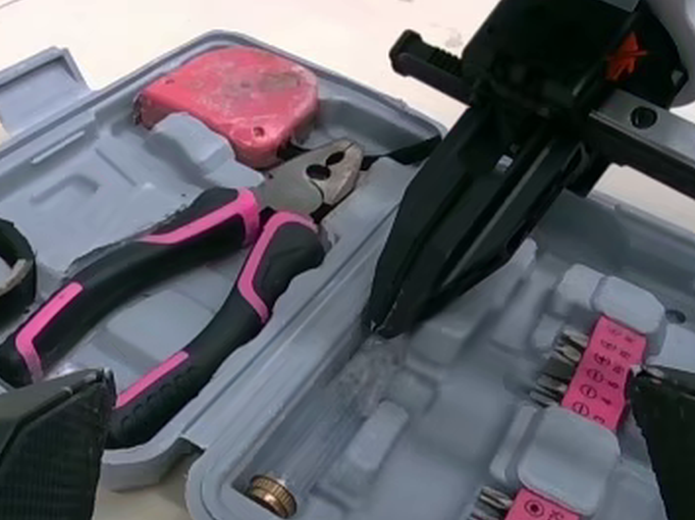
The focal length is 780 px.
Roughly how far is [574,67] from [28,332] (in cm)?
15.7

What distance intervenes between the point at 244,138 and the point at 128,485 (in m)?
0.15

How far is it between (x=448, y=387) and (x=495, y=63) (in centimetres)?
9.0

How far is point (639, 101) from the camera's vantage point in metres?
0.20

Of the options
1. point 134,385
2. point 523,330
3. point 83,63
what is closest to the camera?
point 134,385

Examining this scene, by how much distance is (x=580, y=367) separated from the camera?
22.9cm

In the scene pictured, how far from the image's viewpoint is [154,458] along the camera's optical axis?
18.2 centimetres

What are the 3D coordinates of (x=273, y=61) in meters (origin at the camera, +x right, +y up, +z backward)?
(-0.032, 0.083, -0.329)

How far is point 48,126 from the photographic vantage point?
0.27 metres

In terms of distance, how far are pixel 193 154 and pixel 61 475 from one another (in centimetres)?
21.4

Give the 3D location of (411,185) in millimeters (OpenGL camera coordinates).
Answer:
(18, 22, -228)

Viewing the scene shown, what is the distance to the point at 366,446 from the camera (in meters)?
0.20

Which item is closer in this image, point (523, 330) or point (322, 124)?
point (523, 330)

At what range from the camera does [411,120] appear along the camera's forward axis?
319 mm

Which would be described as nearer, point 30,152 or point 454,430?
point 454,430

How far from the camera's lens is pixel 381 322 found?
0.22m

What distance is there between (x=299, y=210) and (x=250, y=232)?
0.76 inches

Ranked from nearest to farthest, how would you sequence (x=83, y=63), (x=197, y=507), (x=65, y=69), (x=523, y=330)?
(x=197, y=507) < (x=523, y=330) < (x=65, y=69) < (x=83, y=63)

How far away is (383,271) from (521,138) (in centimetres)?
5.3

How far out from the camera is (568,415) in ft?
0.69

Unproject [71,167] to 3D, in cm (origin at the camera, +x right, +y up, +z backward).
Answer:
(-9.9, 3.3, -27.3)

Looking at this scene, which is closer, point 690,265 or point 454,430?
point 454,430

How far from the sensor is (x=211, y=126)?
296 mm
